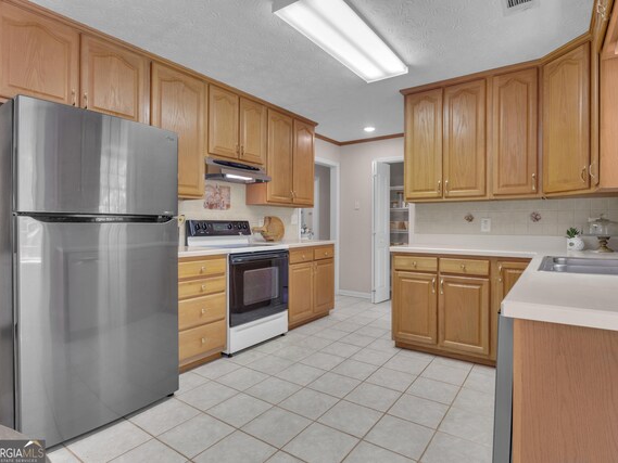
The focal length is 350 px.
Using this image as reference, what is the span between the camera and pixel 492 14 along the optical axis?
2.06m

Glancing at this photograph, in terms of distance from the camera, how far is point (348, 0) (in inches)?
77.9

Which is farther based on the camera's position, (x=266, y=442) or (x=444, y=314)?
(x=444, y=314)

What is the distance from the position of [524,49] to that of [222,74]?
2.37m

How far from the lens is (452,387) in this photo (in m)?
2.35

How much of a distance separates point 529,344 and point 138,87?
287 cm

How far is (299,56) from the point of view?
2660 mm

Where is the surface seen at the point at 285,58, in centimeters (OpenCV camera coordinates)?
(-18, -133, 269)

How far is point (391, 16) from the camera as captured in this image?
2113mm

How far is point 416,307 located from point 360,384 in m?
0.93

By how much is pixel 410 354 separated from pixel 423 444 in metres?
1.28

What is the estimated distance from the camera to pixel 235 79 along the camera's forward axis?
312cm

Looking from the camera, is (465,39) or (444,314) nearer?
(465,39)

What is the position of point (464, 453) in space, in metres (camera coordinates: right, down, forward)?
(0.75, 1.08, 1.65)

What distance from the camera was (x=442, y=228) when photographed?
3505mm

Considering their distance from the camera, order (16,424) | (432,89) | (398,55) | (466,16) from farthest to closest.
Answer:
(432,89), (398,55), (466,16), (16,424)

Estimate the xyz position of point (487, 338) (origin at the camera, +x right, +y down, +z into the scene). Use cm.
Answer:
(139, 84, 267)

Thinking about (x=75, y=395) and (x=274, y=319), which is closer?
(x=75, y=395)

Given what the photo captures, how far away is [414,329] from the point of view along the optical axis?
3.02 m

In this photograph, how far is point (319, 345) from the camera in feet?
10.5

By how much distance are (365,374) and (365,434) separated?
0.74 m

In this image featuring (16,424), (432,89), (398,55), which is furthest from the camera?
(432,89)

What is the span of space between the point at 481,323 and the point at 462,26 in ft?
7.01
